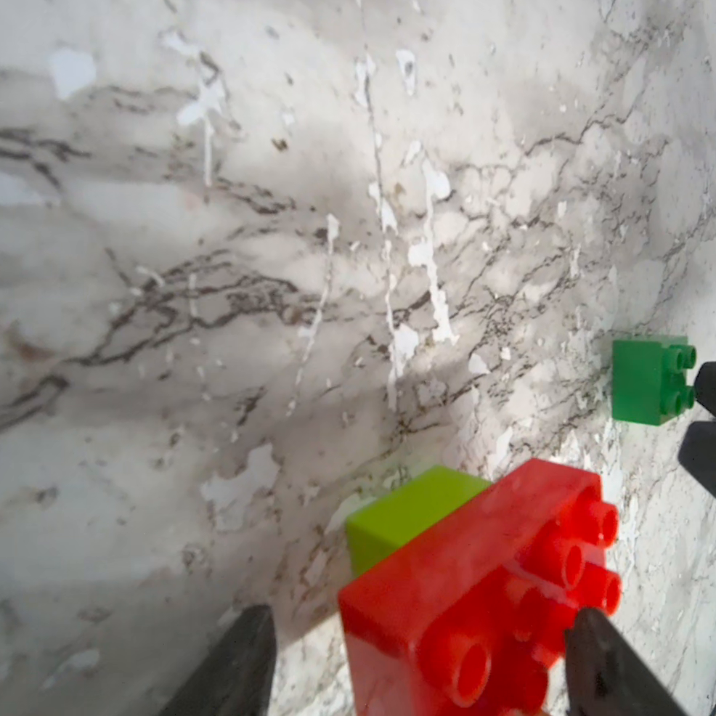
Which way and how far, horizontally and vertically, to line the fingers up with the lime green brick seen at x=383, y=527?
Roughly 0.7 centimeters to the left and 1.0 centimeters up.
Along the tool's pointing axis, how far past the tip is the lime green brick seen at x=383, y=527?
That'd be 1.4 centimeters.
